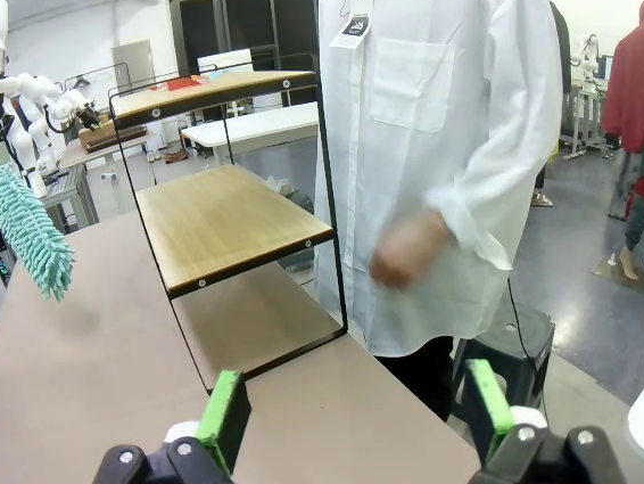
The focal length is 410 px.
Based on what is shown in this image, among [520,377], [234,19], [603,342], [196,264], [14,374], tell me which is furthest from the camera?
[234,19]

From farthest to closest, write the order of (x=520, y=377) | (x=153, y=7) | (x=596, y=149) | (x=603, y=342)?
(x=153, y=7) > (x=596, y=149) > (x=603, y=342) > (x=520, y=377)

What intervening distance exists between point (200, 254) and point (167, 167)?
186.80 inches

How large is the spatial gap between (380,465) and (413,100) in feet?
1.55

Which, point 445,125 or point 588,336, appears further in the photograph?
point 588,336

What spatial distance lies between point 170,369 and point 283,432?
0.20 meters

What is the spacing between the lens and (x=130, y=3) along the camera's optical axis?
4652 mm

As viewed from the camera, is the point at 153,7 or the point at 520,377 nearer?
the point at 520,377

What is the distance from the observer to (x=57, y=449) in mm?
396

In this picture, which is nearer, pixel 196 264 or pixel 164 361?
pixel 196 264

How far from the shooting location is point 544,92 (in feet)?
1.46

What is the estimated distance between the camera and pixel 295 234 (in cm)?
48.0

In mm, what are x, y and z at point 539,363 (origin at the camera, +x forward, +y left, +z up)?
(1072, -653, -363)

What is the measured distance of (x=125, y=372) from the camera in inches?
20.49

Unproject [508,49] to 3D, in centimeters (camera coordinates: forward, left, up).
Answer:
(44.8, -23.5, 24.9)

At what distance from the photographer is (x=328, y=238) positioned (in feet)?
1.59

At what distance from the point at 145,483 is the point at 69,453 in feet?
1.49

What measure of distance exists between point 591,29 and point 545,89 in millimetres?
5012

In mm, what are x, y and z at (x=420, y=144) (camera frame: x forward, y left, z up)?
(569, -141, 142)

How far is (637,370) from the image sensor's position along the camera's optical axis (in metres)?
1.28

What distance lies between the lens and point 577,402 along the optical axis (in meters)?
1.23

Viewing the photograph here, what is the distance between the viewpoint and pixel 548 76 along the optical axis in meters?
0.44

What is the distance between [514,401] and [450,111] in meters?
0.95
